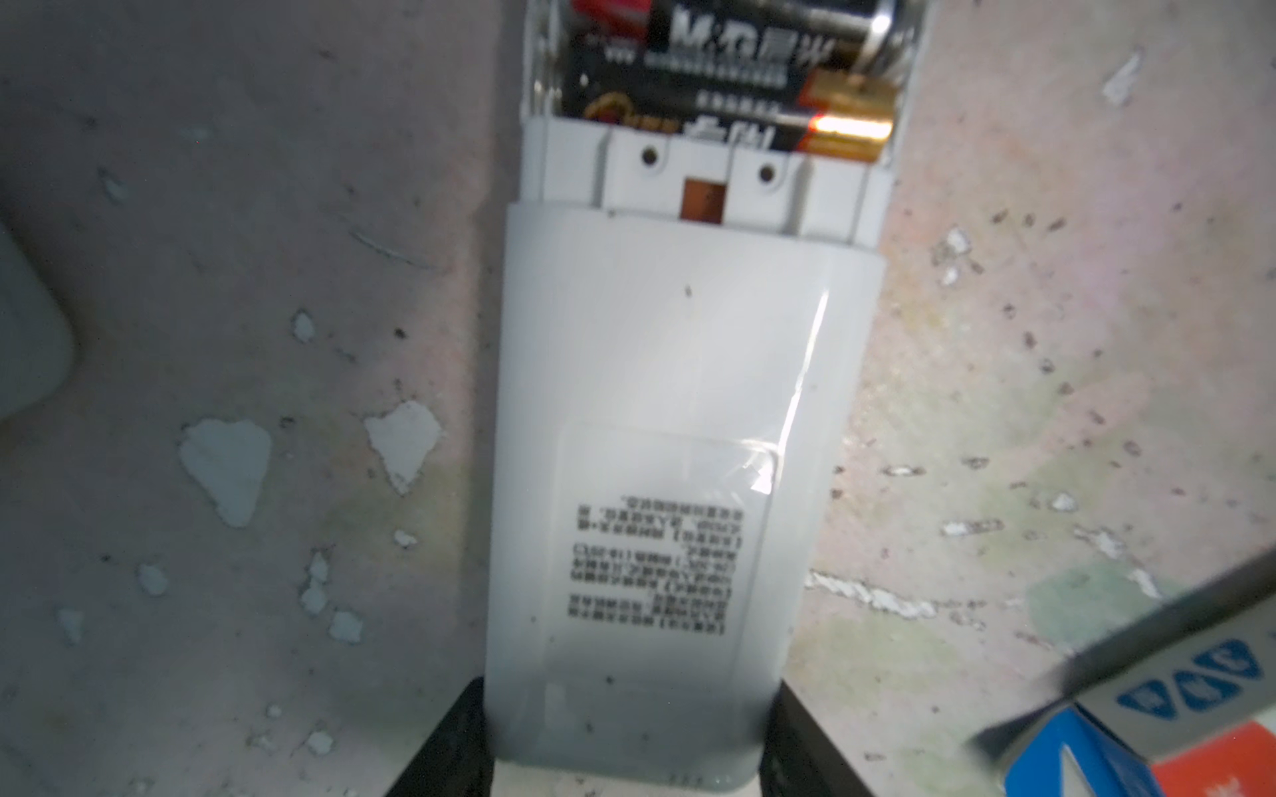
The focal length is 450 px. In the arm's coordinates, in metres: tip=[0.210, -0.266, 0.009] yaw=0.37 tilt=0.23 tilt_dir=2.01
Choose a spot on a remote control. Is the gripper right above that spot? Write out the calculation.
Remote control: at (663, 414)
Going straight down, the gripper lands at: (616, 683)
Offset right in the picture ≈ 0.008 m
Offset up in the picture ≈ 0.058 m
Picture right, in the arm's axes = (cos(yaw), sin(yaw)) = (cos(0.37), sin(0.37)) = (0.932, 0.362)
Picture up, in the arm's axes = (-sin(yaw), cos(yaw)) = (-0.362, 0.932)
Move = offset right × picture right + offset up × picture up = 0.008 × (0.932, 0.362) + 0.058 × (-0.362, 0.932) = (-0.014, 0.057) m
Target = tip + move = (0.210, -0.266) + (-0.014, 0.057) = (0.196, -0.209) m
Distance to move = √((-0.014)² + 0.057²) = 0.059 m
Lined up (within 0.02 m)? 0.059 ≥ 0.02, so no
